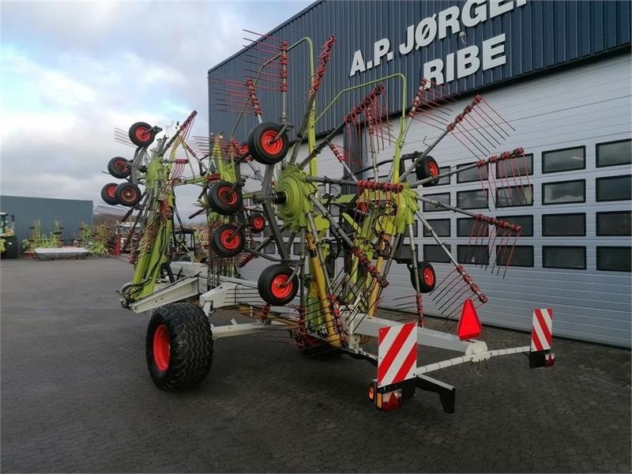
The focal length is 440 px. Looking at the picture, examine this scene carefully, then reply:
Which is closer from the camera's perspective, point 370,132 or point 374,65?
point 370,132

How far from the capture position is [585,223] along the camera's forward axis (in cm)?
665

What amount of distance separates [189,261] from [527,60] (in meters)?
6.79

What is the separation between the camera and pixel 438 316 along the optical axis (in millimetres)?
8789

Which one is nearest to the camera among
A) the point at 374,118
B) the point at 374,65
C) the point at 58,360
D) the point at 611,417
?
the point at 611,417

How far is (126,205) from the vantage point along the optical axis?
24.2 ft

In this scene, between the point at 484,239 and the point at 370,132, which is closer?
the point at 370,132

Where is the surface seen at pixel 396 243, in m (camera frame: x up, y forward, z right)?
(-0.07, 4.58, 0.84)

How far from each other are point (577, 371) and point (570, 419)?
163 cm

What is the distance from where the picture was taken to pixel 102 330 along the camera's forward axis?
7.91 m

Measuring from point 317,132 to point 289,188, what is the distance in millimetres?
6839

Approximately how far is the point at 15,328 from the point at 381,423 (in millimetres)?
7451

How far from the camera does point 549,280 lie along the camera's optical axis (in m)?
7.04

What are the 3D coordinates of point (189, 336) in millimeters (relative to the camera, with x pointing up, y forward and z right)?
(-1008, 4461, -1281)

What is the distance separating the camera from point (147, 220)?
7305 millimetres

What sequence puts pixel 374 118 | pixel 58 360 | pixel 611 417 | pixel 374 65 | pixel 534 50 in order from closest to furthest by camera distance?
pixel 611 417
pixel 374 118
pixel 58 360
pixel 534 50
pixel 374 65

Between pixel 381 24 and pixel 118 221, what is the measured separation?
266 inches

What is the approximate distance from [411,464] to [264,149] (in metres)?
2.86

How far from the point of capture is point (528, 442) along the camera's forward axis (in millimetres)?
3607

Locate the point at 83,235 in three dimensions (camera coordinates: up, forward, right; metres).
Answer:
(0.15, 33.41, -17.71)

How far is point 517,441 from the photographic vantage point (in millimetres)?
3615

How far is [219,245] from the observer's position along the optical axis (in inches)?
182
